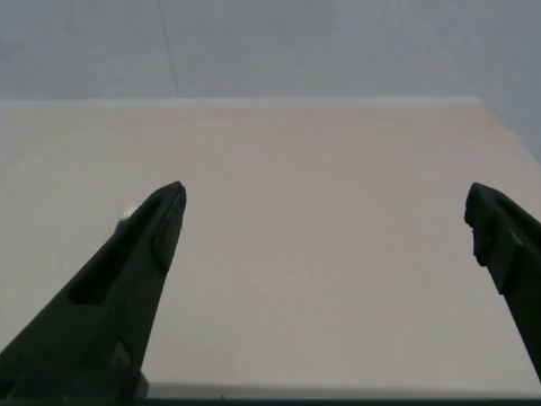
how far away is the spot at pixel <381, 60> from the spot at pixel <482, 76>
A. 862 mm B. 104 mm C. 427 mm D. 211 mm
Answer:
D. 211 mm
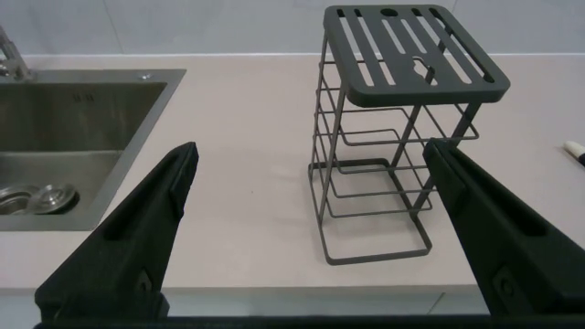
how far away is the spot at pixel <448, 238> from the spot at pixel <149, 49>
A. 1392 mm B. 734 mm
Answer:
B. 734 mm
